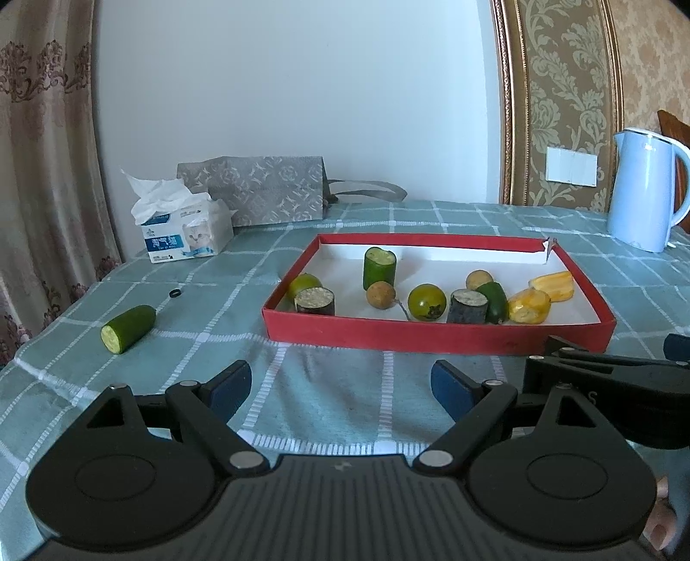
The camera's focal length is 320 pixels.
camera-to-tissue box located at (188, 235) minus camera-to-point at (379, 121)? Looks like -30.2 cm.
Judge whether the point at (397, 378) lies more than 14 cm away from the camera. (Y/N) Y
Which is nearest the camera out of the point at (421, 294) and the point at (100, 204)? The point at (421, 294), by the look of it.
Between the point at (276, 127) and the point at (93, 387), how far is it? Best guess: 77.7 cm.
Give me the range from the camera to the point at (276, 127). 79.0 cm from the camera.
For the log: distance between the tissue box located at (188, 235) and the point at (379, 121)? roughly 57.1 cm
